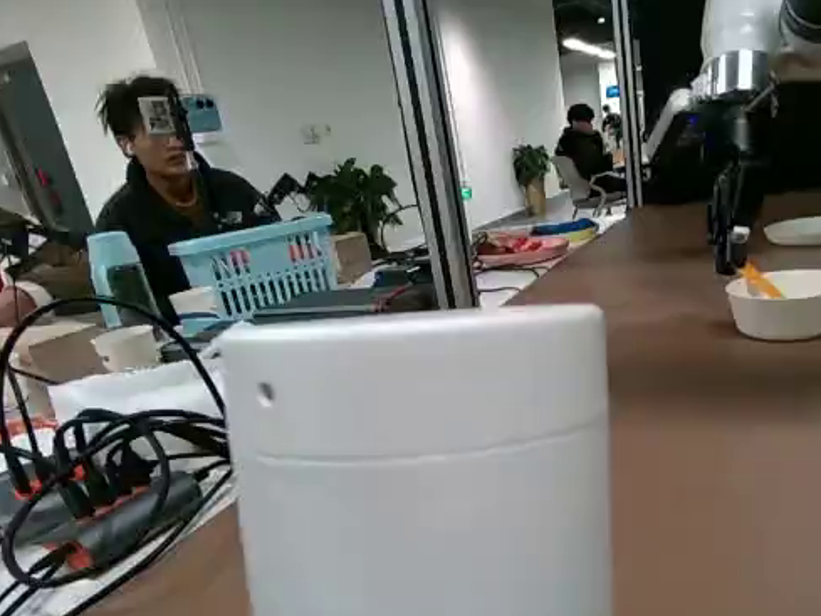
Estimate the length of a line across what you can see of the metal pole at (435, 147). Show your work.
Actual size ~ 5.0 cm
Endpoints: (408, 152), (452, 144)
Size in the image = sqrt((452 - 408)**2 + (152 - 144)**2) = 45 px
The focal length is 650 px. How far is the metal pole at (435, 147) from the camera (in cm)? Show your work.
Distance = focal length * actual size / size in the image = 650 * 5.0 / 45 = 72.2 cm
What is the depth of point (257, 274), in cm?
114.0
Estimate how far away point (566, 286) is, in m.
1.023
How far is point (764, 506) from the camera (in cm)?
37.6
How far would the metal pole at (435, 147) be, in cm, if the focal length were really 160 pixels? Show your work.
Distance = focal length * actual size / size in the image = 160 * 5.0 / 45 = 17.8 cm
